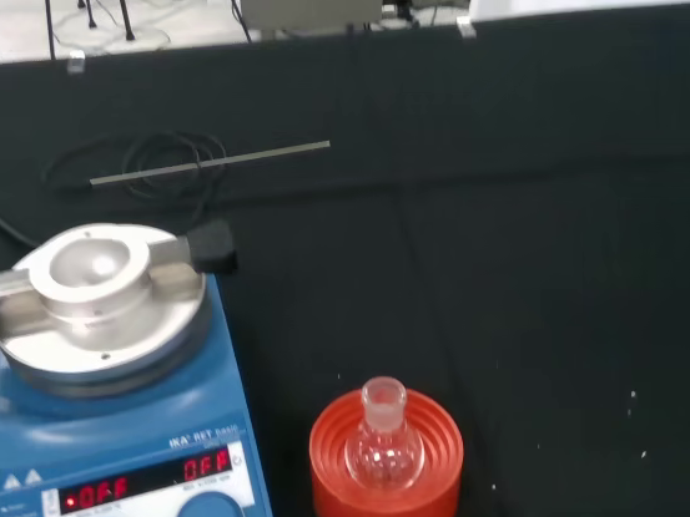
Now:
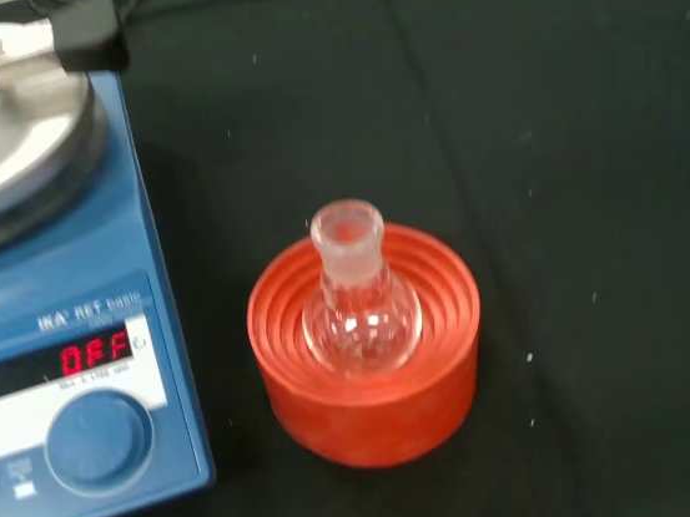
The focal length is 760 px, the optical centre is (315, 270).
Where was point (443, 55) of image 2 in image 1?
[437, 256]
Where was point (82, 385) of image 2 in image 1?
[198, 488]
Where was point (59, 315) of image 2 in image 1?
[183, 438]
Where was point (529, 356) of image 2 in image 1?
[493, 486]
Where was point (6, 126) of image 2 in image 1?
[152, 305]
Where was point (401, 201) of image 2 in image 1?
[406, 366]
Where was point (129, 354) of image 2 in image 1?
[229, 468]
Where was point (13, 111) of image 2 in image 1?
[156, 294]
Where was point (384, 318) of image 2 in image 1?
[398, 453]
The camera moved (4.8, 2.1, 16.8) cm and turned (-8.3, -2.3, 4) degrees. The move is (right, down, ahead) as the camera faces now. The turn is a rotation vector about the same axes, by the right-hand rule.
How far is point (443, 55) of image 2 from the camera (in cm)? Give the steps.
Same point in image 1: (437, 256)
Lens distortion: small
With the camera's turn undone = (437, 256) rotated by (8.3, 2.3, -4) degrees = (465, 135)
Shift in y = 135 - 55 = 80 px
Pixels from centre = 135 - 270 = -135 px
Depth = (focal length * move down - pixels from centre * move ahead) / shift = (760 * 2.1 - (-135) * 16.8) / 80 = (1596 - (-2268)) / 80 = 3864 / 80 = 48.3 cm
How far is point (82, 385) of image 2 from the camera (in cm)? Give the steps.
Same point in image 1: (198, 488)
Lens distortion: small
With the camera's turn undone = (198, 488) rotated by (8.3, 2.3, -4) degrees = (243, 378)
Shift in x = 243 - 82 = 161 px
Pixels from centre = 243 - 315 = -72 px
Depth = (focal length * move right - pixels from centre * move ahead) / shift = (760 * 4.8 - (-72) * 16.8) / 161 = (3648 - (-1209.6)) / 161 = 4857.6 / 161 = 30.2 cm
